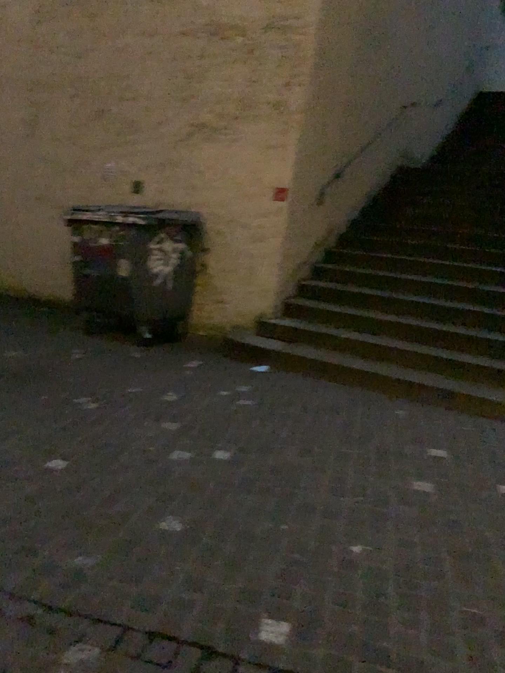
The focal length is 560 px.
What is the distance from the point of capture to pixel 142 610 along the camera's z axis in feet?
6.50

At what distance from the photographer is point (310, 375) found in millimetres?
4684

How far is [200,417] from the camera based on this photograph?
3.72 metres

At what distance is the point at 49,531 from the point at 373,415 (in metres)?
2.33

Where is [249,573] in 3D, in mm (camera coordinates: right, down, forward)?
(-7, 959, 2201)

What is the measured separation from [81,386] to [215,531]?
2.04 metres

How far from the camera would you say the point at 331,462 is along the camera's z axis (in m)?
3.19

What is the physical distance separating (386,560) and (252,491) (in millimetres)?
754

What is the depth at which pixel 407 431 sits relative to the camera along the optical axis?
12.1 ft

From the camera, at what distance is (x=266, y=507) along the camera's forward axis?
268 cm

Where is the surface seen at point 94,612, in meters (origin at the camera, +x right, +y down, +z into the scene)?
(-0.55, 0.99, 1.96)

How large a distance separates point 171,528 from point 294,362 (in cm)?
255

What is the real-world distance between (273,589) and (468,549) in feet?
3.00

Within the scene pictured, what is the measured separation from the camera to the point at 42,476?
9.25ft

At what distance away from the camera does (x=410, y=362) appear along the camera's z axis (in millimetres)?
4672

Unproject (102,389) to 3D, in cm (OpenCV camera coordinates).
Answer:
(-109, 44, 410)

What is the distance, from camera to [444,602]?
6.90ft

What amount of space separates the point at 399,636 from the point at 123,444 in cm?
185
